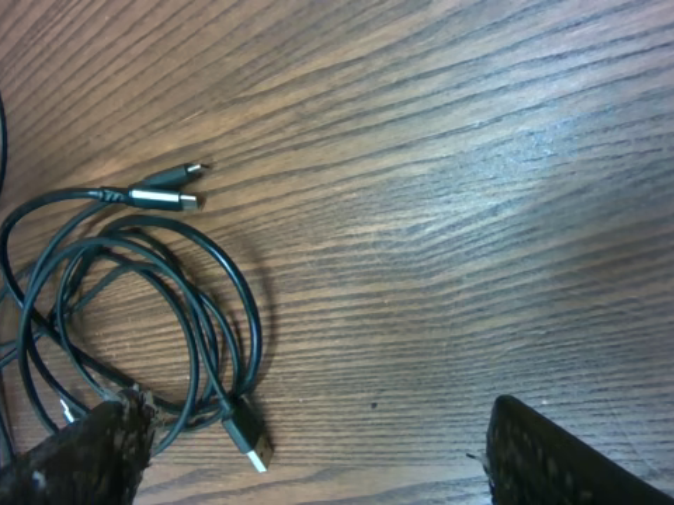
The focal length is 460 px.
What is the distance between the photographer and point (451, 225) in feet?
0.531

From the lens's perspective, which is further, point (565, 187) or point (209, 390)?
point (209, 390)

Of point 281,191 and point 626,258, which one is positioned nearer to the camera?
point 626,258

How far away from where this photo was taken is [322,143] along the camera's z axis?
0.587 ft

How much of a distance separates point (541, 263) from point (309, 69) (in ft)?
0.367

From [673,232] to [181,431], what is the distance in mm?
209

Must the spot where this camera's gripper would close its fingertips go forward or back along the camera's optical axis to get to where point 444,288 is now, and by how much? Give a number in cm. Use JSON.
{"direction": "forward", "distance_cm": 7.0}

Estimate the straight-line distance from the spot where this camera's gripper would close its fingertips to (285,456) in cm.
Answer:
12.4

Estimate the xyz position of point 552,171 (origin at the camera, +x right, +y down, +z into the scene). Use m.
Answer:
(0.069, -0.026, 0.147)

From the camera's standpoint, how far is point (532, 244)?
0.497 feet

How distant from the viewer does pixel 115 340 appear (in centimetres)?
24.0

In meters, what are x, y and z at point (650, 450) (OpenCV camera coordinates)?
(0.098, 0.062, 0.144)

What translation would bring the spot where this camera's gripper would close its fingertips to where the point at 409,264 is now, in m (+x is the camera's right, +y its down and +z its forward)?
(0.029, -0.030, 0.075)

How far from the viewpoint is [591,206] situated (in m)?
0.143

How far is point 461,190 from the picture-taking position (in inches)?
6.27

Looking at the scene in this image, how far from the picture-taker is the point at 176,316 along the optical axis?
22.1cm

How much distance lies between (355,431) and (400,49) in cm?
14.8

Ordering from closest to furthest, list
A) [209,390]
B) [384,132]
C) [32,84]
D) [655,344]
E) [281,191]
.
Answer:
[655,344]
[384,132]
[281,191]
[209,390]
[32,84]

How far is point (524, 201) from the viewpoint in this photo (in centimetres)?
15.1

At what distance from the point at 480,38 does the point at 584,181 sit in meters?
0.058

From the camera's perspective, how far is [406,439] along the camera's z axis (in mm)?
178

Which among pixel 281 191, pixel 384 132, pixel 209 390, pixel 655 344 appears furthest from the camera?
pixel 209 390

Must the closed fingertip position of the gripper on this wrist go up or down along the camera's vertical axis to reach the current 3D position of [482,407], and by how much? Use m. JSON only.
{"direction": "down", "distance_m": 0.021}

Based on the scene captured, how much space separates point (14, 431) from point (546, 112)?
0.353 metres

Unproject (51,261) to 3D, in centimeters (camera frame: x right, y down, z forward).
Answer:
(-15.3, 0.5, 23.8)

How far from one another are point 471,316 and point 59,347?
22.4 centimetres

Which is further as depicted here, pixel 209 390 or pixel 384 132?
pixel 209 390
